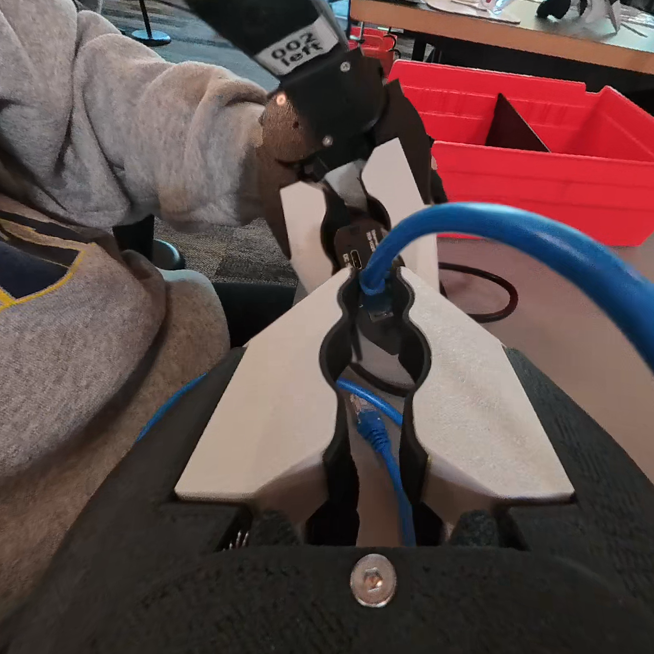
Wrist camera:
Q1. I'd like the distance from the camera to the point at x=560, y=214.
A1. 13.6 inches.

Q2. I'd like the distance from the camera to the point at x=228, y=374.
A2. 3.6 inches.

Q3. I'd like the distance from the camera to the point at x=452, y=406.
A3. 3.1 inches.

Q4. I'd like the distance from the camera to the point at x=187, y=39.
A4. 112.0 inches.

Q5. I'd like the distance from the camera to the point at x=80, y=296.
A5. 10.0 inches.

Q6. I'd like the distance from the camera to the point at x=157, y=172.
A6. 12.7 inches.

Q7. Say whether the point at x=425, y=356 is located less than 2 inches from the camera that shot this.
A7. No.

